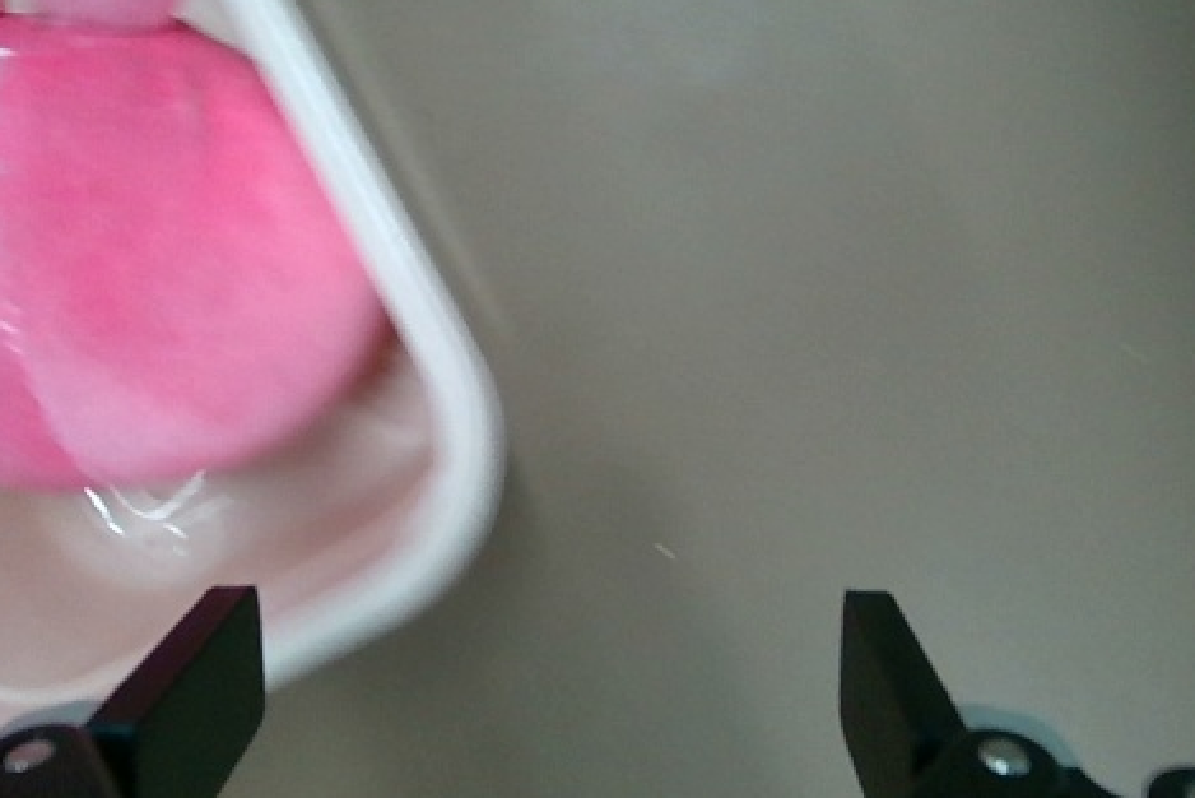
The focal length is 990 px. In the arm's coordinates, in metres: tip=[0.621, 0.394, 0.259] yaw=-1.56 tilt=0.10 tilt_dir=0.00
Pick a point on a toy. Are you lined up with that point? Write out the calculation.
Toy: pixel (98, 279)
Going straight down, the gripper lands at: (595, 394)
Gap right in the image: about -0.145 m
Gap up in the image: about 0.054 m
Image right, in the arm's axes = (cos(yaw), sin(yaw)) = (cos(-1.56), sin(-1.56)) = (0.011, -1.000)
Image up, in the arm's axes = (-sin(yaw), cos(yaw)) = (1.000, 0.011)
Move = gap right * image right + gap up * image up = -0.145 * (0.011, -1.000) + 0.054 * (1.000, 0.011) = (0.052, 0.146) m
Goal = tip + move = (0.621, 0.394) + (0.052, 0.146) = (0.673, 0.540) m
Distance to move = sqrt(0.052^2 + 0.146^2) = 0.155 m
Lined up (within 0.02 m)? 0.155 >= 0.02, so no
